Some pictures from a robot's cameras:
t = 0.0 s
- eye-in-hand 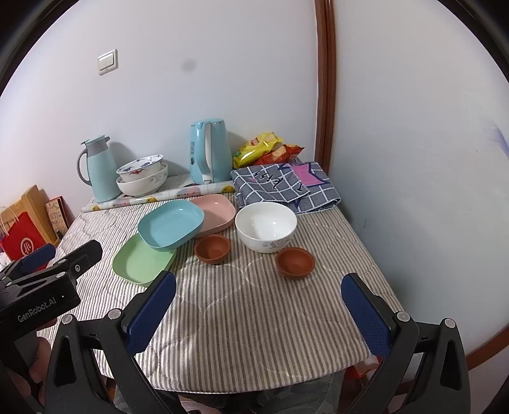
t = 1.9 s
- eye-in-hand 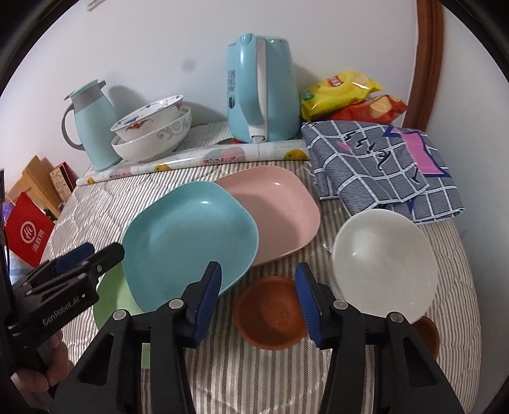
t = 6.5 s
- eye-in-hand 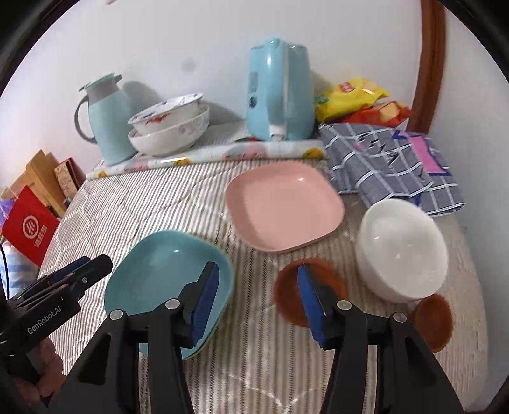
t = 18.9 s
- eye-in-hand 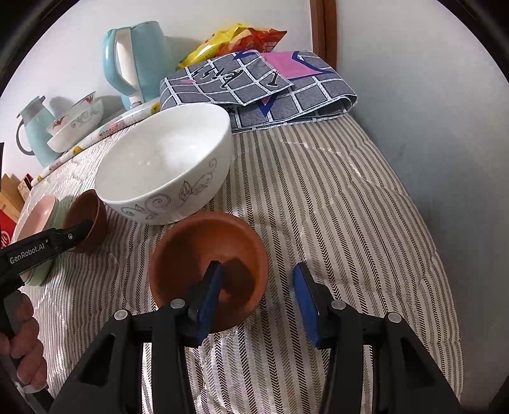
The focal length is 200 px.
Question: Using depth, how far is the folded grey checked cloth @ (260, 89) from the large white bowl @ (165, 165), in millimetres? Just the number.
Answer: 158

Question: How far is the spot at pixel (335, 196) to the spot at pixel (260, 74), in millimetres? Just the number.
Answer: 208

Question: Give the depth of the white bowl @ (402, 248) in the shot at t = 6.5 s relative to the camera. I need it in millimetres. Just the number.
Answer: 205

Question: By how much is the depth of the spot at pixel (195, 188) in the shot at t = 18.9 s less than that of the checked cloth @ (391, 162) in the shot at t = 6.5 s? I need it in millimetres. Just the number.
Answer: 152

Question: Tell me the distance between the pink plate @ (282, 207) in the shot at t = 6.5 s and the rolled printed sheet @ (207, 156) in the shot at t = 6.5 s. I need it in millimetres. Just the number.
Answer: 174

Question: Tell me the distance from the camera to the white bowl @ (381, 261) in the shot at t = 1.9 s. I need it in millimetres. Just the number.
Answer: 191

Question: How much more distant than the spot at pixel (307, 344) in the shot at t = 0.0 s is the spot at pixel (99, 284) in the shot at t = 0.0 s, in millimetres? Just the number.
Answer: 63

